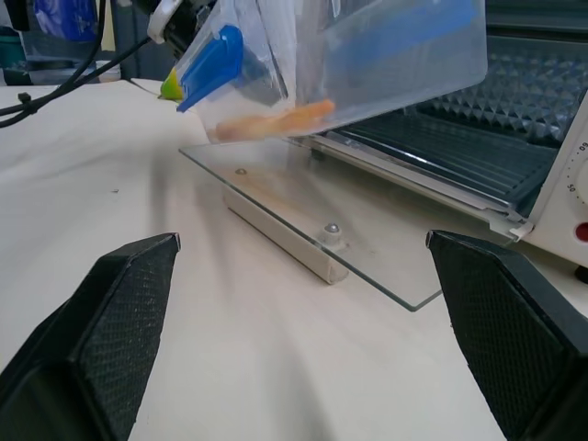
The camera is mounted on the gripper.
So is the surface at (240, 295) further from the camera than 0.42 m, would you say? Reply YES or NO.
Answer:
NO
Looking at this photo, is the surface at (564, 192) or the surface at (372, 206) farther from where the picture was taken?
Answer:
The surface at (372, 206)
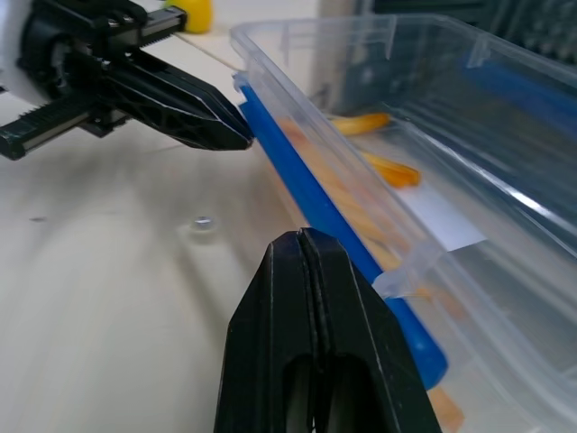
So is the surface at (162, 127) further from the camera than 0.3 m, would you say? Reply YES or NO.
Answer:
NO
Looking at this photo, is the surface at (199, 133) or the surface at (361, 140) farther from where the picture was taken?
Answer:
The surface at (361, 140)
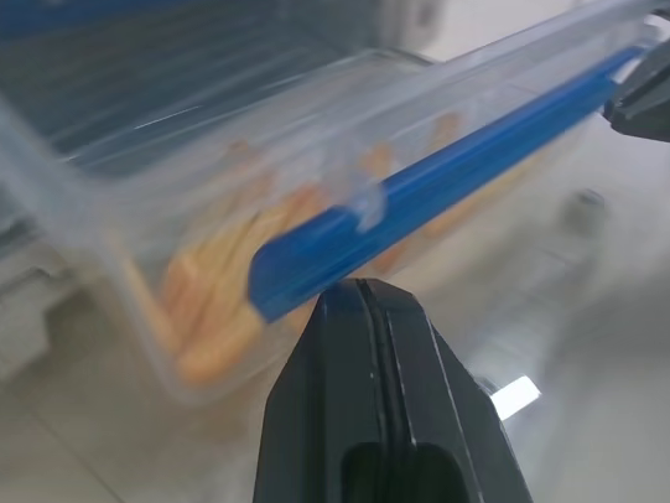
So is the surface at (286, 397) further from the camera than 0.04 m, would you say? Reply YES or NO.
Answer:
YES
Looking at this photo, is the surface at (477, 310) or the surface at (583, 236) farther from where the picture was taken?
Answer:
The surface at (583, 236)
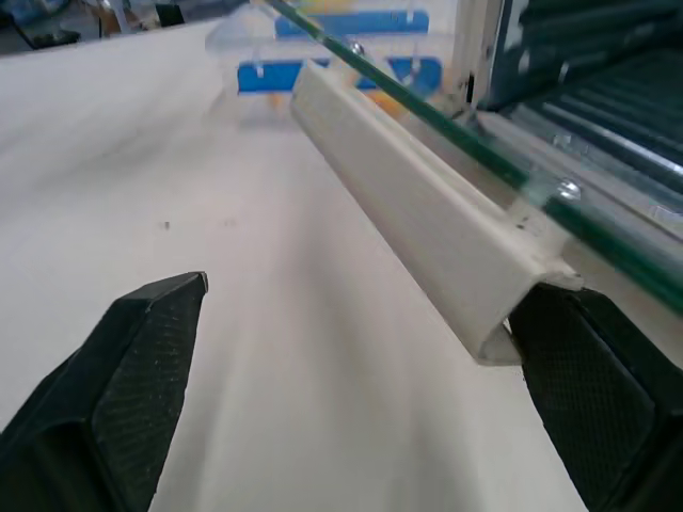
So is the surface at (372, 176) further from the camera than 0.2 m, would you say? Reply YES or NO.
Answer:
NO
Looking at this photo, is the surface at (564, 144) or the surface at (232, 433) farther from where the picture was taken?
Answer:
The surface at (564, 144)
